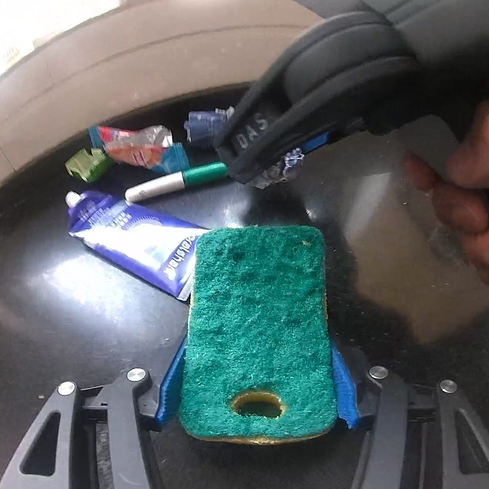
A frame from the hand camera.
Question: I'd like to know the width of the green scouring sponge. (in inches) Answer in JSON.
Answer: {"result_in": 2.3}

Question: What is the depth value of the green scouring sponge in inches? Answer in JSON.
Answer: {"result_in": 3.6}

